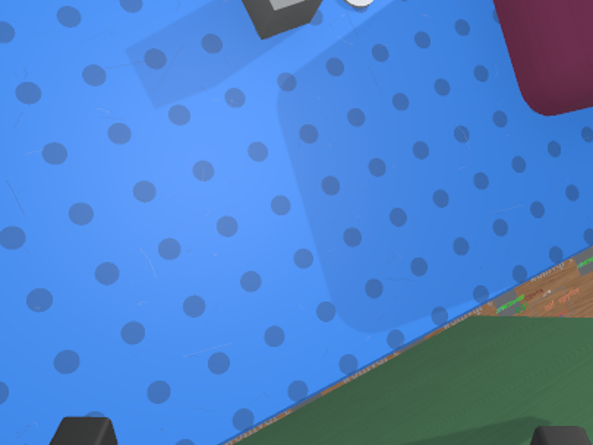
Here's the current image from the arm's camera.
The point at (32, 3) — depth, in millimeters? The point at (32, 3) sits about 262 mm away.
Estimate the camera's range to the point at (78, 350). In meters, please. Somewhere near 0.244 m.
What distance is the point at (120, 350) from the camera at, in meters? About 0.248 m from the camera.
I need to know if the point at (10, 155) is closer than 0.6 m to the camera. yes
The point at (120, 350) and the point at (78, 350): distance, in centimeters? 1.8 cm or so.
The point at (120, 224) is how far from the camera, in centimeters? Depth: 25.7 cm.
